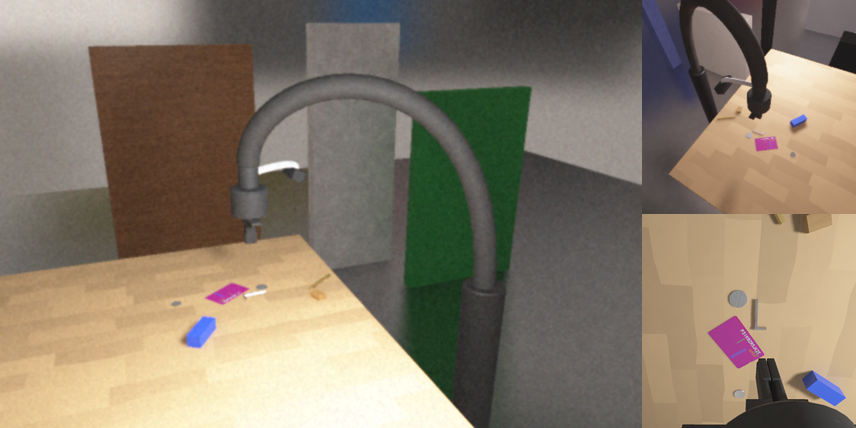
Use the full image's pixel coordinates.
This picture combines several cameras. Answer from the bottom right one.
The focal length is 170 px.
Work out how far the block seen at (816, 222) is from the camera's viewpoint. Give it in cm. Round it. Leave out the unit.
20
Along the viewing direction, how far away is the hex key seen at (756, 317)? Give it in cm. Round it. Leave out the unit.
26
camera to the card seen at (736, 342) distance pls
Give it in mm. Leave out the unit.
279
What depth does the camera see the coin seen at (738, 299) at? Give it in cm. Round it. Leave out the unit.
25
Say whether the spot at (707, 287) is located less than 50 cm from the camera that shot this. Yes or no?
yes
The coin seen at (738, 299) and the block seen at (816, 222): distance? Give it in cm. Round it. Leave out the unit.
13
